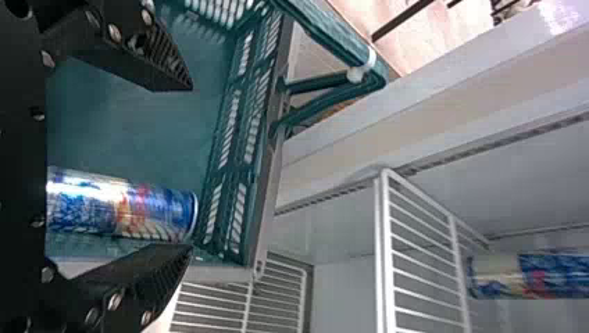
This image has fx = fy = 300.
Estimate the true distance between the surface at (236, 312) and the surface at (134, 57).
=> about 63.0cm
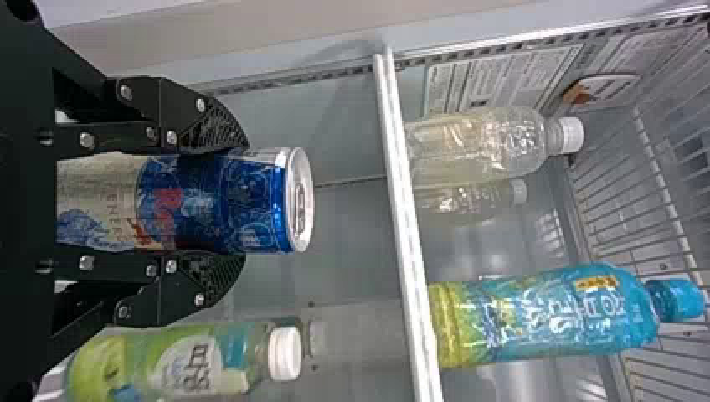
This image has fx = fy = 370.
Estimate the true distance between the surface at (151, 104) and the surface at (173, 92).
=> about 1.3cm
